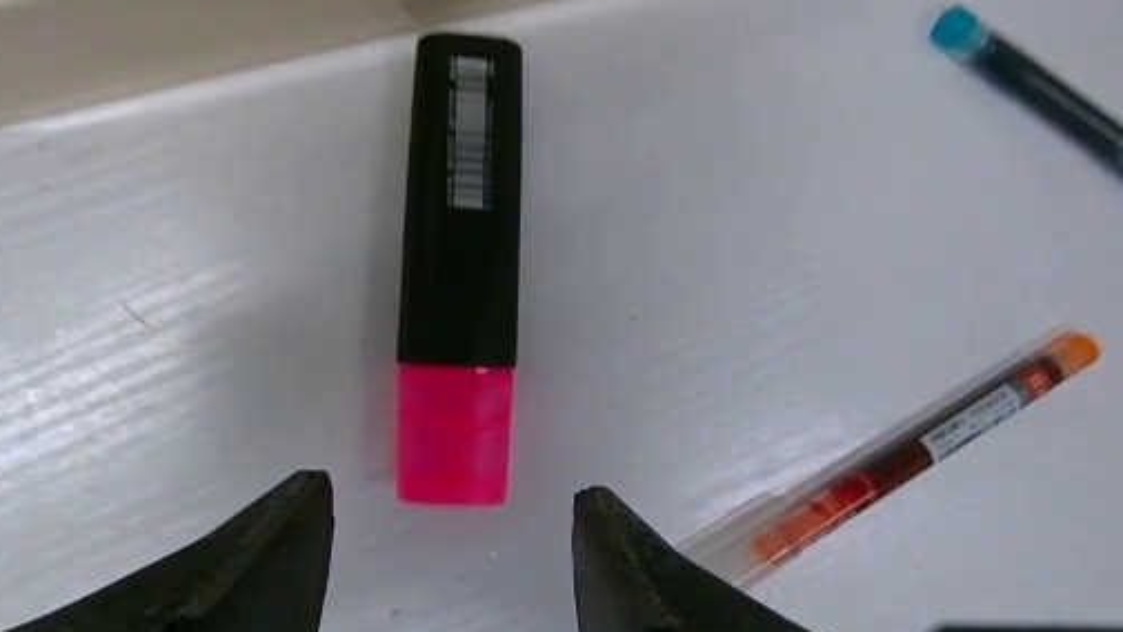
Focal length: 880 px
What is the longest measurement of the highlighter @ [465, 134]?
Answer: 10.4 centimetres
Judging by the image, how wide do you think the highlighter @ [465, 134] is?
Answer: 2.6 centimetres
